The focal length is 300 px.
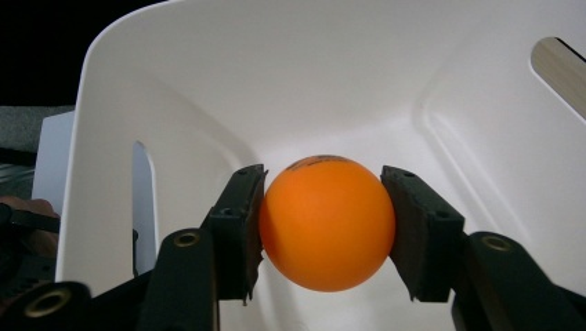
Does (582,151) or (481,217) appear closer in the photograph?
(582,151)

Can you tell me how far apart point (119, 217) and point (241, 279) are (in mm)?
78

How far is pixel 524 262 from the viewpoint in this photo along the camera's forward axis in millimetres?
59

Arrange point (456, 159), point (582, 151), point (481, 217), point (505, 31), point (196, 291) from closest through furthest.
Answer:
point (196, 291) → point (582, 151) → point (505, 31) → point (481, 217) → point (456, 159)

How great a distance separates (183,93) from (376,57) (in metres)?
0.144

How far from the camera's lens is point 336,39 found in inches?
8.14

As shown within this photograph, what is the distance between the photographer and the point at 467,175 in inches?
9.99

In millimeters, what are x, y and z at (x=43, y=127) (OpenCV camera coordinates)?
(-256, -39, 307)

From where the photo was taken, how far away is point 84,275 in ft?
0.308

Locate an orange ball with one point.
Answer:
[326, 222]

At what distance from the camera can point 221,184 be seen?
258 mm

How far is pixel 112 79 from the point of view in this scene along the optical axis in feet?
0.487

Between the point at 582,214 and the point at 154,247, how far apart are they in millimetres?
304

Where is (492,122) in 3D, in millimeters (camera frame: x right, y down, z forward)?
(158, -34, 235)

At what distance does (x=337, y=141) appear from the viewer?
0.919ft

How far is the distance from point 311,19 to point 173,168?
5.11 inches

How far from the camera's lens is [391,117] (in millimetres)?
284

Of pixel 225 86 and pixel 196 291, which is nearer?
pixel 196 291
